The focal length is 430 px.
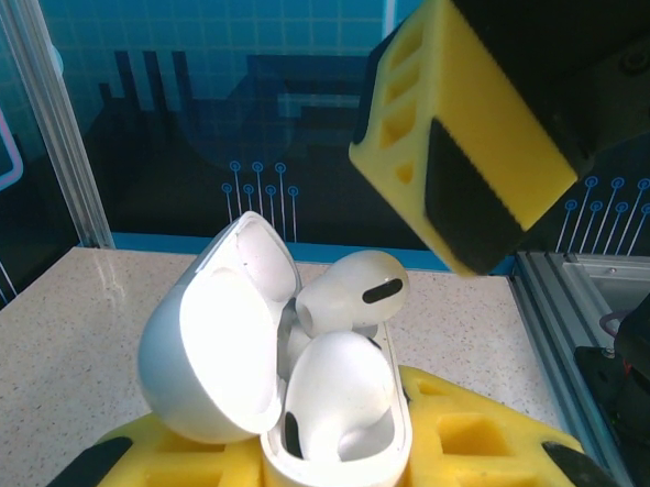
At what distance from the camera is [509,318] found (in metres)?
0.56

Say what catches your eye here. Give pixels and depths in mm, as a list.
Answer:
- white charging case (329, 471): 52 mm
- lid (208, 358): 49 mm

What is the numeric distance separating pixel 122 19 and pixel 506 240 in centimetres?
66.6

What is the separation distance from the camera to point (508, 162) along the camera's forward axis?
81 millimetres

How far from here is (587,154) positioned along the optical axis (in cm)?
10.9

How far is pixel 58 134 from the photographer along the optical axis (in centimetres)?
65.5

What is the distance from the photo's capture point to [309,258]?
69.9 cm

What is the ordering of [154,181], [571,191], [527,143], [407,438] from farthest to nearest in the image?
[154,181]
[571,191]
[527,143]
[407,438]

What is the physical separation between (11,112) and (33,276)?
24.1 centimetres

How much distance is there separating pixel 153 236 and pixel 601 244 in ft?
2.46

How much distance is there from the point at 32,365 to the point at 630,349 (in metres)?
0.63

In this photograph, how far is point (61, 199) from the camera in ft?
2.29

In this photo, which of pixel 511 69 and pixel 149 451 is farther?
pixel 511 69

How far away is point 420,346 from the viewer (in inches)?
20.49

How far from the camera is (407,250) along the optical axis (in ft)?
2.35

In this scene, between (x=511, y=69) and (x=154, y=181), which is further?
(x=154, y=181)

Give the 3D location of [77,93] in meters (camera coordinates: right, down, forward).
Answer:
(-0.376, -0.227, 0.644)

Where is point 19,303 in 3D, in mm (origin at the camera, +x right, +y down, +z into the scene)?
(-428, 85, 598)
